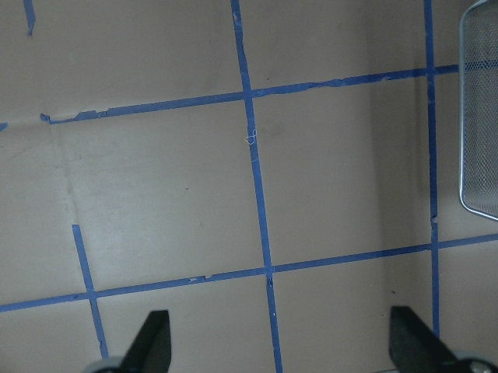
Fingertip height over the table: 32.0 cm
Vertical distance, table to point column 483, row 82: 2.0 cm
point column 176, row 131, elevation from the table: 0.0 cm
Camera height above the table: 46.5 cm
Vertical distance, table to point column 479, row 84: 2.0 cm
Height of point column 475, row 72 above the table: 1.8 cm
